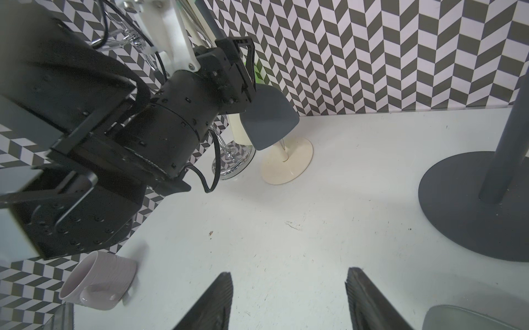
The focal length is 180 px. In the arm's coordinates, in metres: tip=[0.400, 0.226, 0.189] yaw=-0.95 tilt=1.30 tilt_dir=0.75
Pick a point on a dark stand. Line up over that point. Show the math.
Dark stand: pixel (472, 205)
Going straight down, the gripper lands: below the image
Error right in the image ≈ 0.183 m
Error up in the image ≈ 0.104 m
Image right, in the arm's axes = (cos(yaw), sin(yaw)) = (cos(-0.95), sin(-0.95)) = (0.582, -0.813)
Image up, in the arm's axes = (-sin(yaw), cos(yaw)) = (0.813, 0.582)
Move = error right × image right + error up × image up = 0.183 × (0.582, -0.813) + 0.104 × (0.813, 0.582) = (0.191, -0.088) m
New position = tip + move = (0.400, 0.226) + (0.191, -0.088) = (0.591, 0.138) m
Length of the move = √(0.191² + (-0.088)²) = 0.210 m
Lined up before the move (within 0.02 m)? 0.210 ≥ 0.02, so no
